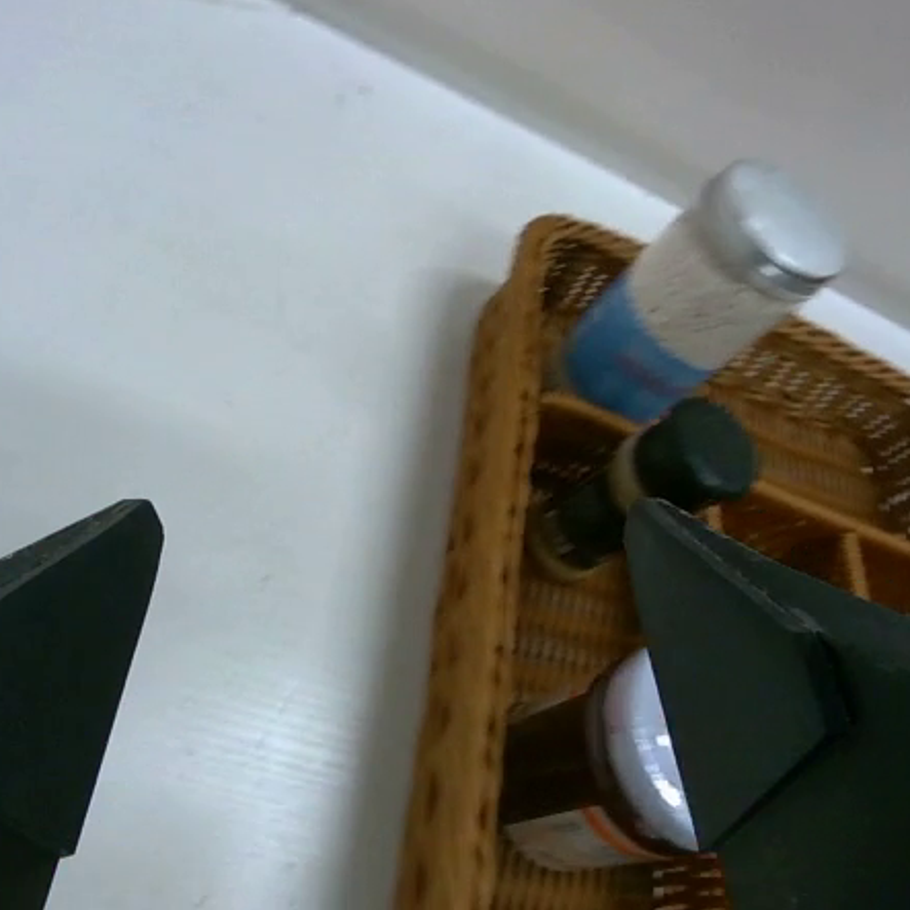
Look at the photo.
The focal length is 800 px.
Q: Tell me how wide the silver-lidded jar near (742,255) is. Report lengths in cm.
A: 5.5
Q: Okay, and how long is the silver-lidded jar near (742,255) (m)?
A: 0.118
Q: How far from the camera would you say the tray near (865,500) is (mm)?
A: 474
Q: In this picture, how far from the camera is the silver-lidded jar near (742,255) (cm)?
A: 28.9
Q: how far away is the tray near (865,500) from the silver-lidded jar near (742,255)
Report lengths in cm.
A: 26.1
